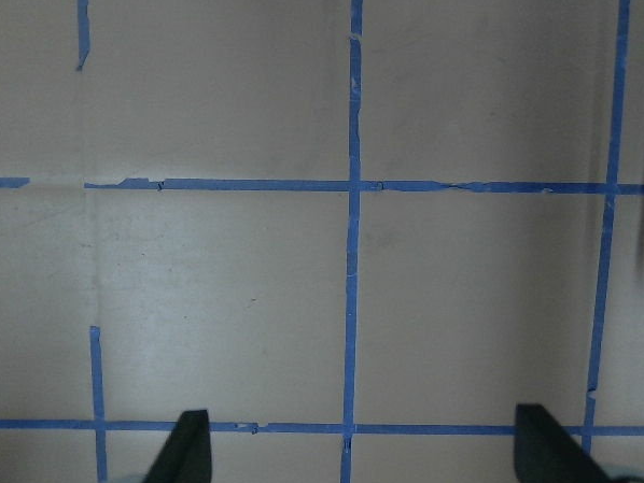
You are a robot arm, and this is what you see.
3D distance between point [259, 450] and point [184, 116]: 33.1 centimeters
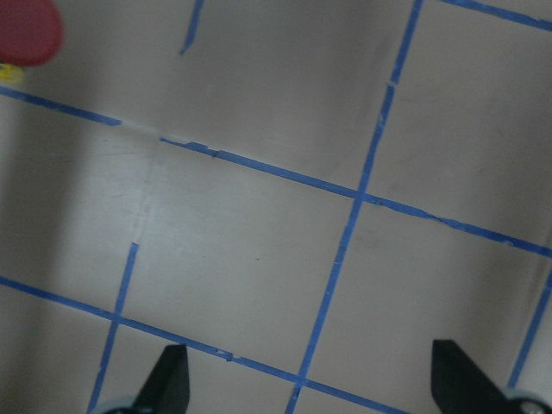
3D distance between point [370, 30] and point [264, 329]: 37.6 centimeters
